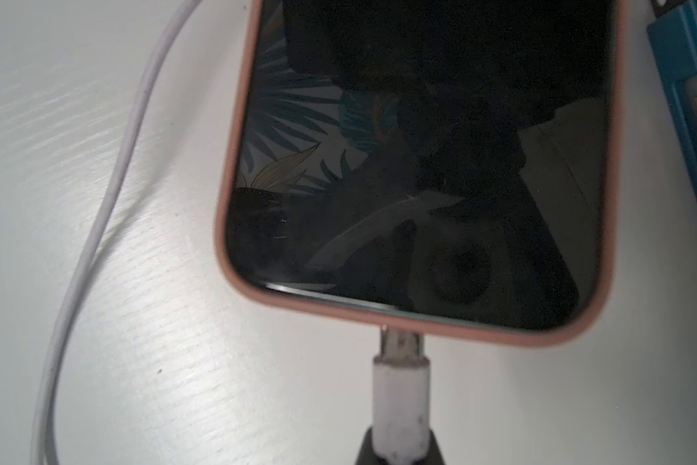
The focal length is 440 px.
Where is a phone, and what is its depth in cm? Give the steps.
Pixel: (418, 192)
Edges: (244, 60), (620, 81)
Apparent size = √((620 − 244)² + (81 − 60)²) = 377 px
Real size ≈ 6.5 cm
Distance = focal length × real size / apparent size = 440 × 6.5 / 377 = 7.6 cm
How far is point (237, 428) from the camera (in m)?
0.174
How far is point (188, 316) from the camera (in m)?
0.173
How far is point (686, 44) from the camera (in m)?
0.169
